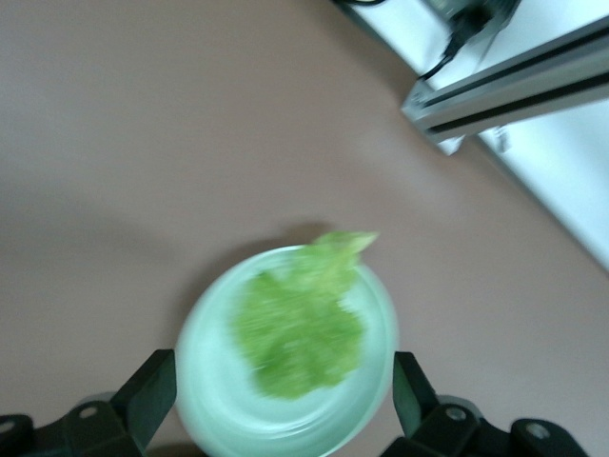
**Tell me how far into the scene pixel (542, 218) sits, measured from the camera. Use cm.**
46.4

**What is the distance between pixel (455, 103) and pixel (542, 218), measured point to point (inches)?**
9.3

